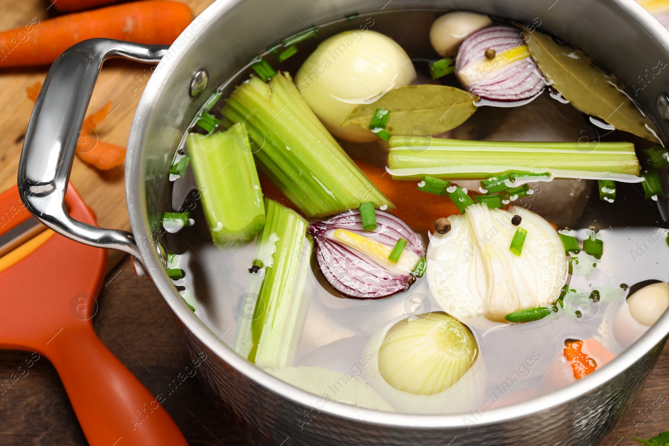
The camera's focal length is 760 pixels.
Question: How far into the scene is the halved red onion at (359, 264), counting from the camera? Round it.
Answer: approximately 35 centimetres

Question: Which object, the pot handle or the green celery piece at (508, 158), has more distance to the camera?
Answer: the green celery piece

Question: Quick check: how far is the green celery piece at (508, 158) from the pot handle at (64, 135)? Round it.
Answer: approximately 21 centimetres

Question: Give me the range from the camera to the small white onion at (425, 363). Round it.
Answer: approximately 33 centimetres

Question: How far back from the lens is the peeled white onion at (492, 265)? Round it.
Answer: approximately 34 centimetres

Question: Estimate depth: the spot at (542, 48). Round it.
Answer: approximately 40 centimetres

